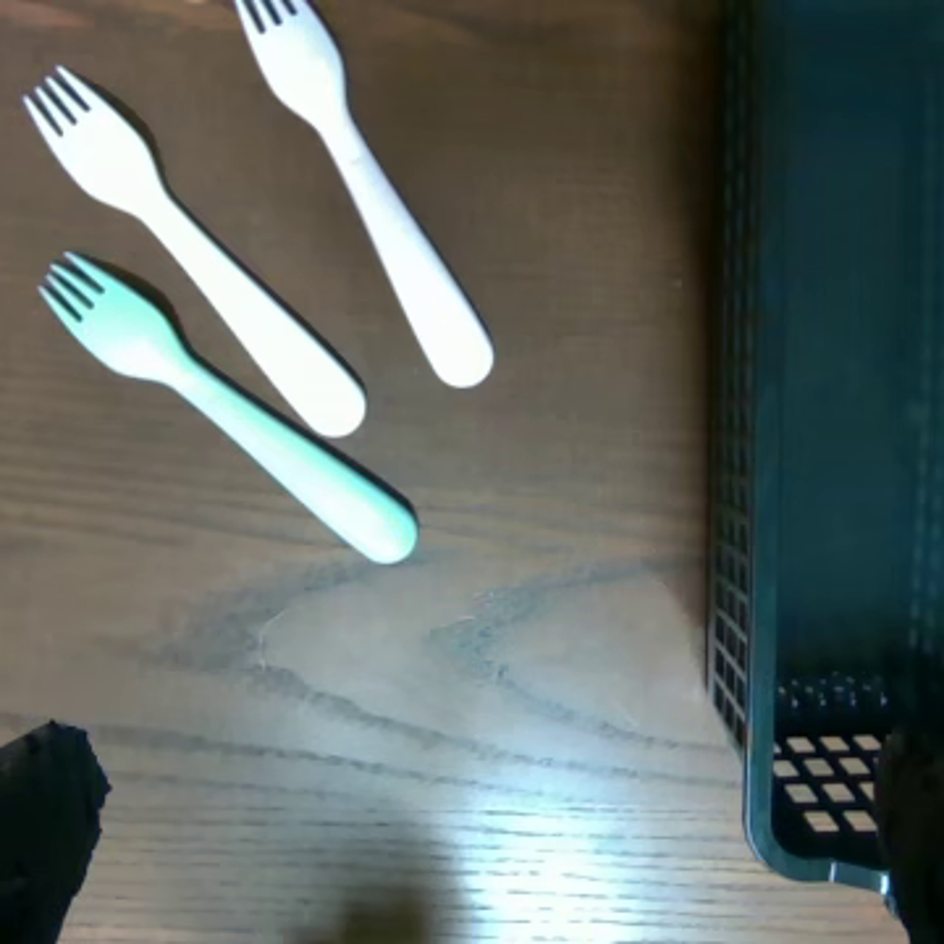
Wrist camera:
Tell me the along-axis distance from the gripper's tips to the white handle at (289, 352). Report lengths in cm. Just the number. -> 21.6
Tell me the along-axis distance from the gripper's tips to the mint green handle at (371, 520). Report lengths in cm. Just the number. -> 19.5
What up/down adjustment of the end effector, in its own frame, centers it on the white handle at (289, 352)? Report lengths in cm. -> down by 2.1
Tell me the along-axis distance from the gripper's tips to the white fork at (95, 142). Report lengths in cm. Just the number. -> 23.7
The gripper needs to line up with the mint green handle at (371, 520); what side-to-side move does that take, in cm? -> left by 3.8
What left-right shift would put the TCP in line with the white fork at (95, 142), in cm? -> left by 13.0
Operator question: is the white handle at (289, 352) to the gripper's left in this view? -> yes
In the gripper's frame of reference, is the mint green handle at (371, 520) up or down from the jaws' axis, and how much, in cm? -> down by 7.7
